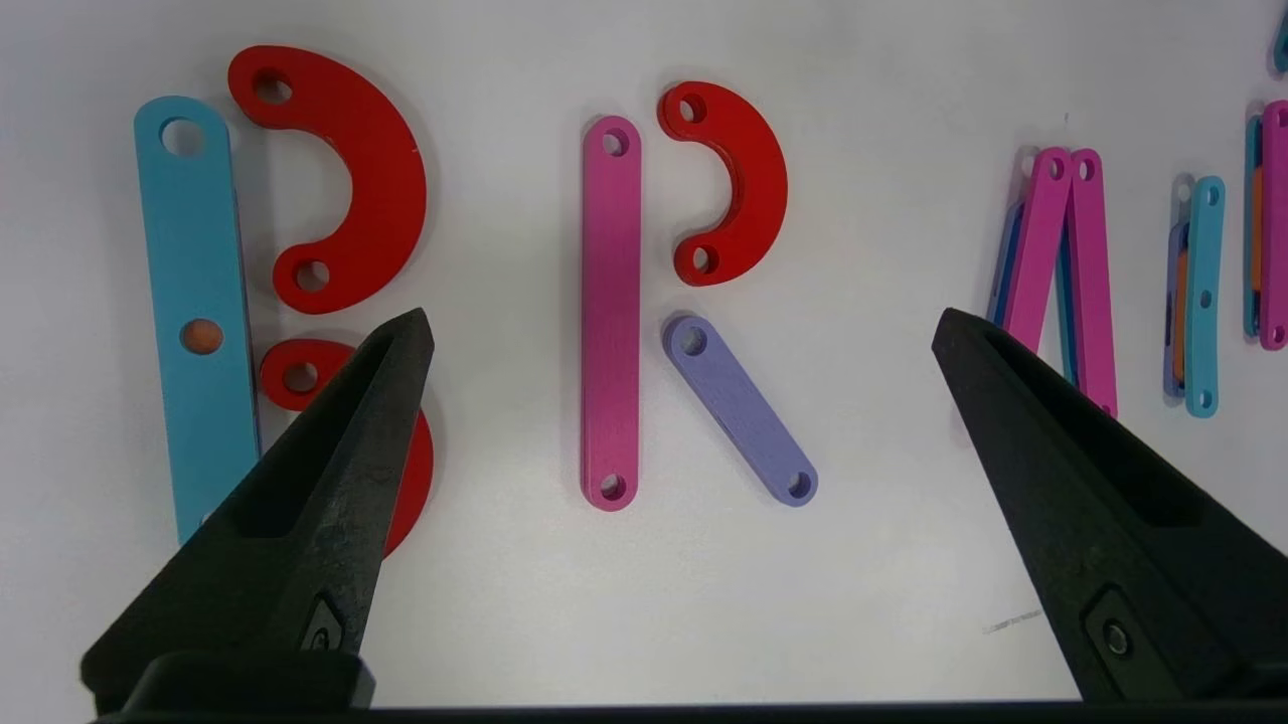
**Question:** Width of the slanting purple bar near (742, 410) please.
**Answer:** 1.9 cm

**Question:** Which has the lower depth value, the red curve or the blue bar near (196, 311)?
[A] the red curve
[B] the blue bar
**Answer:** [B] the blue bar

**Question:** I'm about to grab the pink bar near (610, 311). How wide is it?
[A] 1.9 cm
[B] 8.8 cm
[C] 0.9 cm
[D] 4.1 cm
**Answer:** [A] 1.9 cm

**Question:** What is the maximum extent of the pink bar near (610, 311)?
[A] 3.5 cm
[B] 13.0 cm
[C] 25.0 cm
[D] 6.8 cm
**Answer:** [B] 13.0 cm

